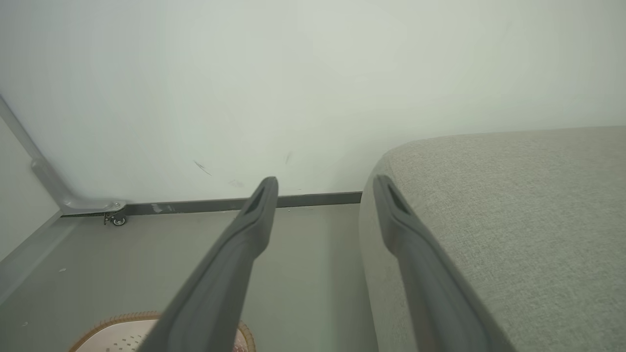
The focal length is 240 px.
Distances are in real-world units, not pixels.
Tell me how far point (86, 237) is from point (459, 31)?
1.199 m

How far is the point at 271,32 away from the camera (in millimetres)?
521

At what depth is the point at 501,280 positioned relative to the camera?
197 mm

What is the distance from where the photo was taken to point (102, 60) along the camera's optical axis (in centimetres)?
54.9

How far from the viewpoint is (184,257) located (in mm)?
683

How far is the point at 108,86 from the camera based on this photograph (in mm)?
583

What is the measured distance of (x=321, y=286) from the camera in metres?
0.598

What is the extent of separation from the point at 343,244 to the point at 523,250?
513mm

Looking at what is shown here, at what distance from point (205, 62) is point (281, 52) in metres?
0.181

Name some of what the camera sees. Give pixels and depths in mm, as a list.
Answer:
- small caster (117,221): 777 mm

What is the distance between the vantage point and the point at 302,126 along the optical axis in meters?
0.652

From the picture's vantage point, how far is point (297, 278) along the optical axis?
61.6cm

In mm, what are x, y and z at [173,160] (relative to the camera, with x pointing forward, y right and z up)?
(712, -431, 101)

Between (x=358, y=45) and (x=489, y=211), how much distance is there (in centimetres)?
46.3

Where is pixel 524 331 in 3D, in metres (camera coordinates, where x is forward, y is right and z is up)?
(0.168, 0.149, -0.100)

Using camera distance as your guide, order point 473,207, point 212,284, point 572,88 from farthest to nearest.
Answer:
point 572,88, point 473,207, point 212,284

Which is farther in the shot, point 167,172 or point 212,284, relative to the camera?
point 167,172

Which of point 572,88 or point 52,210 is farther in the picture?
point 52,210
